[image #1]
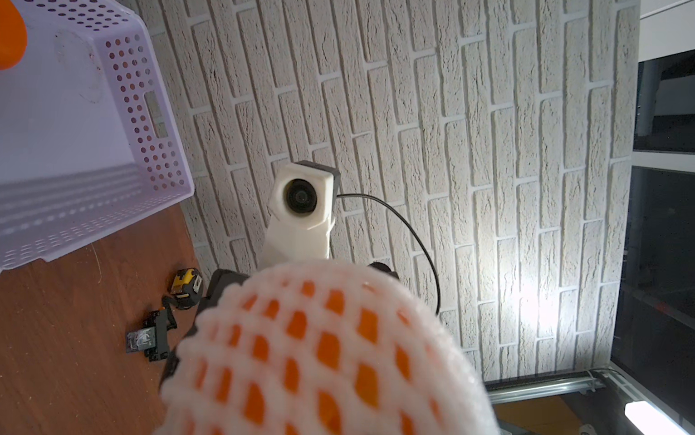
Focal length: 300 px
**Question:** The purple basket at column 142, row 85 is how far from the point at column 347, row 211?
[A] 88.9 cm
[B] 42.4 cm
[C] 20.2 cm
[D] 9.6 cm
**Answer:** B

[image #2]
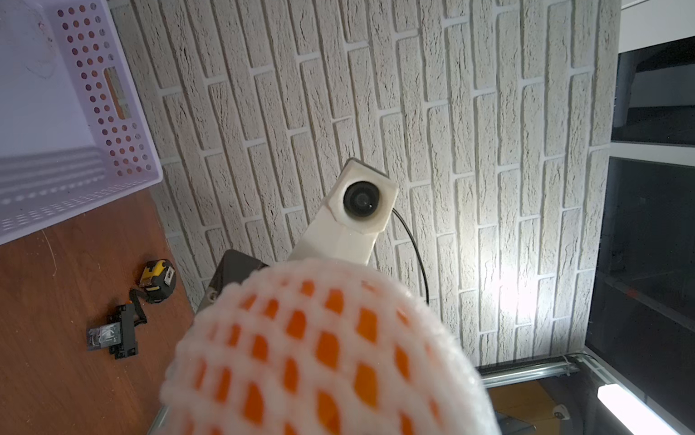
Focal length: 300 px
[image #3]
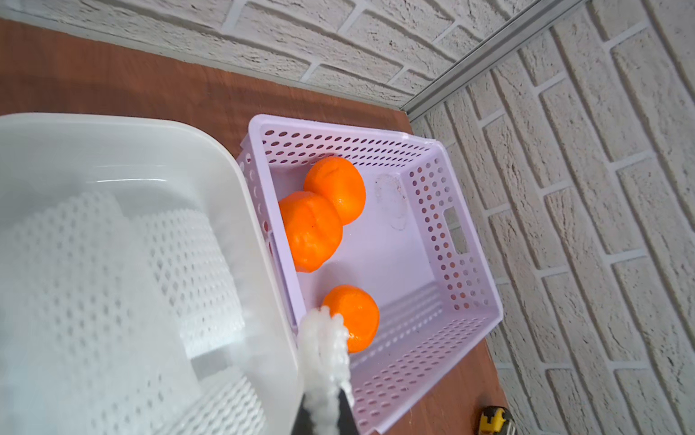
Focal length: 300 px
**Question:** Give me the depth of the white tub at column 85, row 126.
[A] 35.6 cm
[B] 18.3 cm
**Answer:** B

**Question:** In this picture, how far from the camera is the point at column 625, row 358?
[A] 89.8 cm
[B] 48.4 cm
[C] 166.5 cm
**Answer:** B

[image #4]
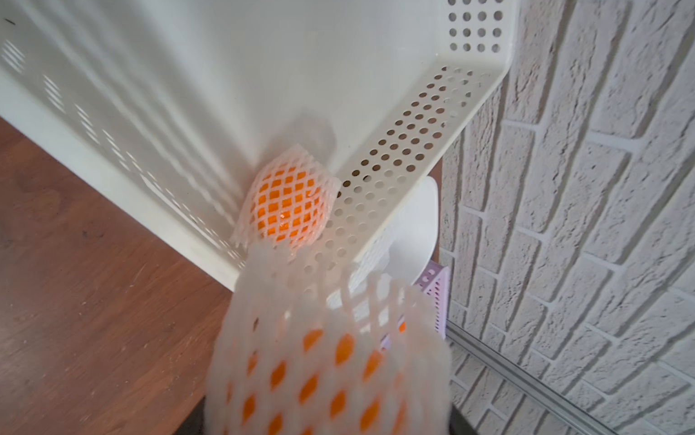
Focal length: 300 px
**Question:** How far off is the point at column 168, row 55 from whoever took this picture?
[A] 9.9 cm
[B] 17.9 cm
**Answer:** B

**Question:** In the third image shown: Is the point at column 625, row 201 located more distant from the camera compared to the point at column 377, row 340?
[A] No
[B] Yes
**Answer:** B

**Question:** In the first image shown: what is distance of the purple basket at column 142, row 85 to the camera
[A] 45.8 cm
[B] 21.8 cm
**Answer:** A

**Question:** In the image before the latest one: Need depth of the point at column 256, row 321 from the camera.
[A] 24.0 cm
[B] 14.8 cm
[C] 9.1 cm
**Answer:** A

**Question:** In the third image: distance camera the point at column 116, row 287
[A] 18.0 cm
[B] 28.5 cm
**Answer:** A

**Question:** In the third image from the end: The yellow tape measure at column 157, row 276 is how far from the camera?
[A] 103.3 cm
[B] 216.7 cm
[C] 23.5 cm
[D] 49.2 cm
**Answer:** D

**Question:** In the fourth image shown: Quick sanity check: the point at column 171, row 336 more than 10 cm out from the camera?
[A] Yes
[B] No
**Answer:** A

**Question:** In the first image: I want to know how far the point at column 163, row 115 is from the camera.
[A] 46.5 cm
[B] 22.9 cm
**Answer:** A

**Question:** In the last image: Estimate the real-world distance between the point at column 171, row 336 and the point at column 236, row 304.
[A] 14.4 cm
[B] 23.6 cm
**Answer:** B

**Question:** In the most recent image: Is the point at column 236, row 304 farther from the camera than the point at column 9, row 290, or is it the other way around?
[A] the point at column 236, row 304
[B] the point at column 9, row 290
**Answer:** B

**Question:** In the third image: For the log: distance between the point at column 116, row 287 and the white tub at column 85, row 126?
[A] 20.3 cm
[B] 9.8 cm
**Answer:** B

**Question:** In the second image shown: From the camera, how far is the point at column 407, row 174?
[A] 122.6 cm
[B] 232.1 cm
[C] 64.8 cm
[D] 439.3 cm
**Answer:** C

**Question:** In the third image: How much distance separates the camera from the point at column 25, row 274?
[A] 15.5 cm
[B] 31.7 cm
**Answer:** A

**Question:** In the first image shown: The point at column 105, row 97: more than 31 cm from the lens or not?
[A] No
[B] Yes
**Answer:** B

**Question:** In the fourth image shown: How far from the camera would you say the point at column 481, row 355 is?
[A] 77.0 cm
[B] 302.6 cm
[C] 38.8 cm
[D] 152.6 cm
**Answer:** A

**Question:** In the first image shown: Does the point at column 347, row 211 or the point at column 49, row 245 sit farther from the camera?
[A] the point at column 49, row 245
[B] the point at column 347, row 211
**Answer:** B

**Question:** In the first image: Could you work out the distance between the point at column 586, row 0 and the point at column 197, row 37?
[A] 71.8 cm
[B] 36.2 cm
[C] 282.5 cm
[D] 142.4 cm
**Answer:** A

